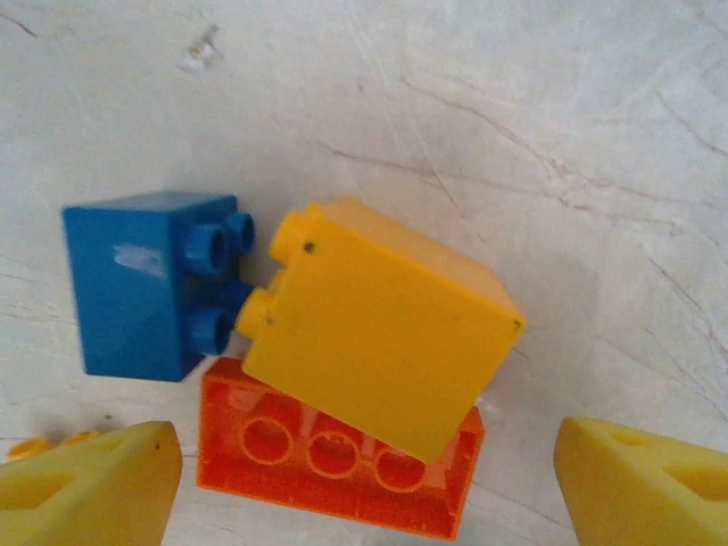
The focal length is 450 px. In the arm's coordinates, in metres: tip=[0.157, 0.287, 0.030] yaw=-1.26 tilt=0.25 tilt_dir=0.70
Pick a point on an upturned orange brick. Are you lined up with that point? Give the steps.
Upturned orange brick: pixel (336, 461)
Where the gripper would land: (367, 433)
Error right in the picture: about -0.007 m
Error up in the picture: about -0.010 m
Picture right, in the arm's axes = (cos(yaw), sin(yaw)) = (cos(-1.26), sin(-1.26)) = (0.306, -0.952)
Picture up, in the arm's axes = (-sin(yaw), cos(yaw)) = (0.952, 0.306)
Move = error right * picture right + error up * picture up = -0.007 * (0.306, -0.952) + (-0.010) * (0.952, 0.306) = (-0.012, 0.004) m
Target = tip + move = (0.157, 0.287) + (-0.012, 0.004) = (0.145, 0.291) m
Distance to move = sqrt((-0.012)^2 + 0.004^2) = 0.013 m
Lined up (within 0.02 m)? 0.013 < 0.02, so yes
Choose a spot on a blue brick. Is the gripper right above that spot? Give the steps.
Blue brick: pixel (142, 286)
Where the gripper would land: (367, 433)
Error right in the picture: about -0.037 m
Error up in the picture: about 0.036 m
Picture right, in the arm's axes = (cos(yaw), sin(yaw)) = (cos(-1.26), sin(-1.26)) = (0.306, -0.952)
Picture up, in the arm's axes = (-sin(yaw), cos(yaw)) = (0.952, 0.306)
Move = error right * picture right + error up * picture up = -0.037 * (0.306, -0.952) + 0.036 * (0.952, 0.306) = (0.023, 0.046) m
Target = tip + move = (0.157, 0.287) + (0.023, 0.046) = (0.180, 0.333) m
Distance to move = sqrt(0.023^2 + 0.046^2) = 0.051 m
Lined up (within 0.02 m)? 0.051 >= 0.02, so no
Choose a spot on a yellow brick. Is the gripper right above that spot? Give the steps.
Yellow brick: pixel (381, 324)
Where the gripper would land: (367, 433)
Error right in the picture: about 0.004 m
Error up in the picture: about 0.030 m
Picture right, in the arm's axes = (cos(yaw), sin(yaw)) = (cos(-1.26), sin(-1.26)) = (0.306, -0.952)
Picture up, in the arm's axes = (-sin(yaw), cos(yaw)) = (0.952, 0.306)
Move = error right * picture right + error up * picture up = 0.004 * (0.306, -0.952) + 0.030 * (0.952, 0.306) = (0.030, 0.005) m
Target = tip + move = (0.157, 0.287) + (0.030, 0.005) = (0.187, 0.292) m
Distance to move = sqrt(0.030^2 + 0.005^2) = 0.030 m
Lined up (within 0.02 m)? 0.030 >= 0.02, so no
